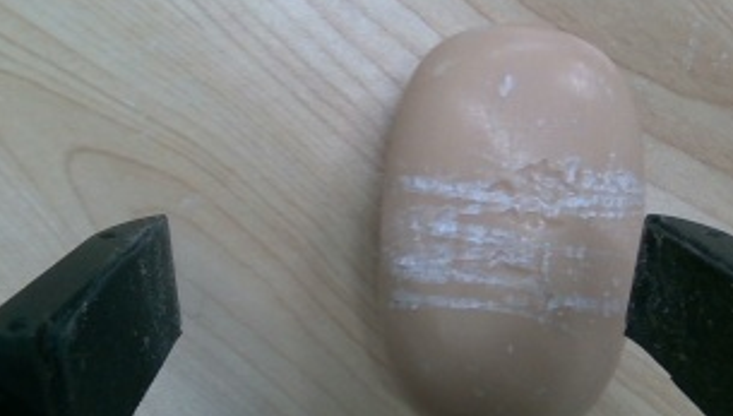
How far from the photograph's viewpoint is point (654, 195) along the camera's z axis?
0.133m

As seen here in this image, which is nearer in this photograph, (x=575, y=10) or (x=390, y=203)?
(x=390, y=203)

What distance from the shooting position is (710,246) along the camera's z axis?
77 mm

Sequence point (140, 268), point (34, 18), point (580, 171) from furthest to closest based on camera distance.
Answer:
point (34, 18), point (580, 171), point (140, 268)

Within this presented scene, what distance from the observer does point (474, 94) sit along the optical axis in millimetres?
109

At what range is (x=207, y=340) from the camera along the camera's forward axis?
0.128 m

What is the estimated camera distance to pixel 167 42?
0.128 m

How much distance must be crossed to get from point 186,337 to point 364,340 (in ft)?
0.143

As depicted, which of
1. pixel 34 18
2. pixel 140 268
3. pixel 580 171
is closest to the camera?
pixel 140 268

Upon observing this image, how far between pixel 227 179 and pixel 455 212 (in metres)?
0.057

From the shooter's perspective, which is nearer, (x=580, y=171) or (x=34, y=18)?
(x=580, y=171)

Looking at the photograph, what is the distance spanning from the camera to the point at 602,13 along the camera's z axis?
132 mm

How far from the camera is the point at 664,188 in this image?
0.133 meters

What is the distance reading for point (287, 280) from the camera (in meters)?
0.129

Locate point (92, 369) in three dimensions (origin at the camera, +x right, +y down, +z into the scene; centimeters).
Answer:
(-3.6, 2.1, 6.8)

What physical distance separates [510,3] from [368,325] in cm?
8.8

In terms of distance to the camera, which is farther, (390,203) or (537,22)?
(537,22)

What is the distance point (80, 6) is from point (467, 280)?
0.112 m

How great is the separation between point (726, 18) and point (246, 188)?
0.426 ft

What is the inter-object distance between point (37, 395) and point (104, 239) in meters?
0.030

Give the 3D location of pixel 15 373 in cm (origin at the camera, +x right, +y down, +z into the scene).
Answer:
(-3.9, 1.9, 5.8)

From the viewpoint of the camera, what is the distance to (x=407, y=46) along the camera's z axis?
0.429 ft

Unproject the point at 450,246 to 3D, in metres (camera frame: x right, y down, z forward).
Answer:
(0.017, 0.008, 0.107)
